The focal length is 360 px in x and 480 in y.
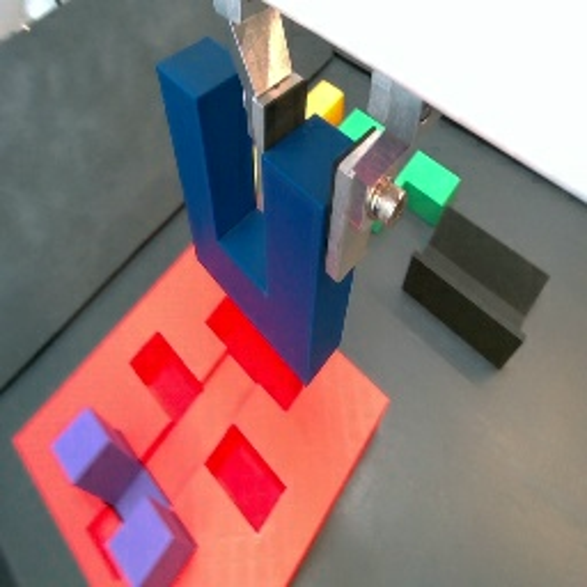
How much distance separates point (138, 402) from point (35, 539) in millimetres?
137

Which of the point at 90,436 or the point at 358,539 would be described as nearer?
the point at 90,436

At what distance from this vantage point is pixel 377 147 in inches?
4.54

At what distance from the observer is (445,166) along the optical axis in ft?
1.620

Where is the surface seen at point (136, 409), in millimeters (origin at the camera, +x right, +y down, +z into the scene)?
(-131, 74, 313)

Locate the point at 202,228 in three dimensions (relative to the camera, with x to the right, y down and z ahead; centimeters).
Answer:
(-5.0, -3.0, 21.4)

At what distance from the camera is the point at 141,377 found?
1.158 feet

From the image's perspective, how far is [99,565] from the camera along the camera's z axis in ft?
0.868

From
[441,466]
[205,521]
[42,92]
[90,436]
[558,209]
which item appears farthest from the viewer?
[558,209]

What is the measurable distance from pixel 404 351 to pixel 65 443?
313 mm

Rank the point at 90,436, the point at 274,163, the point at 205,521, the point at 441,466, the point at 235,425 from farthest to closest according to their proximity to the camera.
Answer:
1. the point at 441,466
2. the point at 235,425
3. the point at 205,521
4. the point at 90,436
5. the point at 274,163

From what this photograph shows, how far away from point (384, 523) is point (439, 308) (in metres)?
0.177

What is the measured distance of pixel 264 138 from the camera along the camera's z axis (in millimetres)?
137

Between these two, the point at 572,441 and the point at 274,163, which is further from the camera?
the point at 572,441

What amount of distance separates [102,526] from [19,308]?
0.699 feet

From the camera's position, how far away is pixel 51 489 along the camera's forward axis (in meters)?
0.288

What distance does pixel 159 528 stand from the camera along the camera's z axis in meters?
0.224

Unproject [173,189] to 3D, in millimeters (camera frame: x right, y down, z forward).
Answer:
(-148, -105, 468)

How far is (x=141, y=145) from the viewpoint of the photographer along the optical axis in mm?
443

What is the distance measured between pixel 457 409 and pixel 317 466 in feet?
0.528

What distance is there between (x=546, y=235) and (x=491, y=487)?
25.7 centimetres

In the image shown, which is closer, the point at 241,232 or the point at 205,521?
the point at 241,232

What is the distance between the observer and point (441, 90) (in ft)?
0.237
